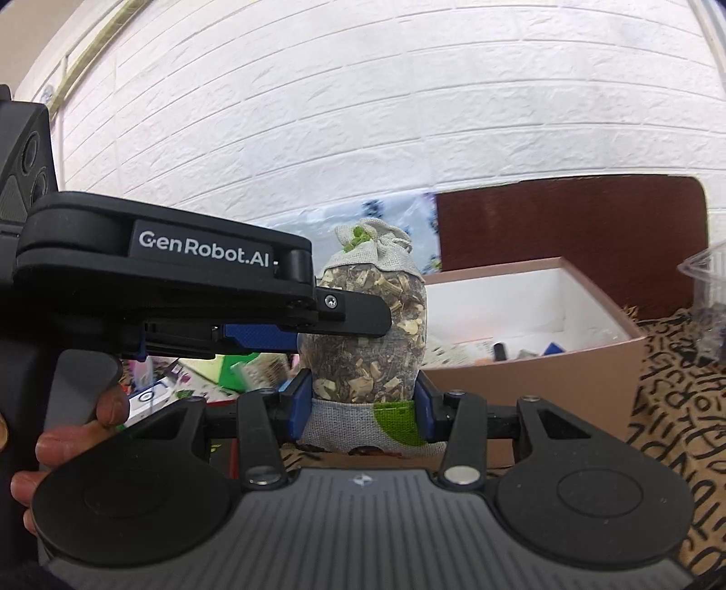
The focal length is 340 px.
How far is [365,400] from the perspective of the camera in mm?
123

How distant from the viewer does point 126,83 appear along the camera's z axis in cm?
54.6

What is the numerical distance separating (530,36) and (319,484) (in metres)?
0.62

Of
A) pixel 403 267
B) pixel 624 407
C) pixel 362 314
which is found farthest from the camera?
pixel 624 407

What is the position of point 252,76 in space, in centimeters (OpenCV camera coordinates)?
(-20.5, -40.2, 49.5)

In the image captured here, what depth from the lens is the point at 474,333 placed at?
492mm

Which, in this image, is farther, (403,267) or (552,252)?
(552,252)

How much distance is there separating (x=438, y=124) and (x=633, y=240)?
35.1cm

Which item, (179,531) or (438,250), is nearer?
(179,531)

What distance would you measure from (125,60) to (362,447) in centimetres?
98.2

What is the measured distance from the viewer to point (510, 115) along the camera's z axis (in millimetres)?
427

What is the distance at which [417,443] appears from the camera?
0.12 m

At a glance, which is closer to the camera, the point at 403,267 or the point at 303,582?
the point at 303,582

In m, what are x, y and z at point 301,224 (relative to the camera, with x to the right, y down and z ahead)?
(-0.101, -0.115, 0.523)

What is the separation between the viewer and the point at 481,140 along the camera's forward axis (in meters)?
0.45

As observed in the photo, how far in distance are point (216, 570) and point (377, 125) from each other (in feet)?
1.79

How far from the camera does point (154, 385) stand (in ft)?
1.60

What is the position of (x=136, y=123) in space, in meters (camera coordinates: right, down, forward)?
(-0.528, -0.403, 0.571)

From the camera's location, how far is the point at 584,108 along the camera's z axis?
0.39 meters

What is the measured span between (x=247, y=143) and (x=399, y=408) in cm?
56.6

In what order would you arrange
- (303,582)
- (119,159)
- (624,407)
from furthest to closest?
1. (119,159)
2. (624,407)
3. (303,582)

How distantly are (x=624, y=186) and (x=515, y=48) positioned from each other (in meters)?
0.27

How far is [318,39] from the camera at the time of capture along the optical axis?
45.2 cm
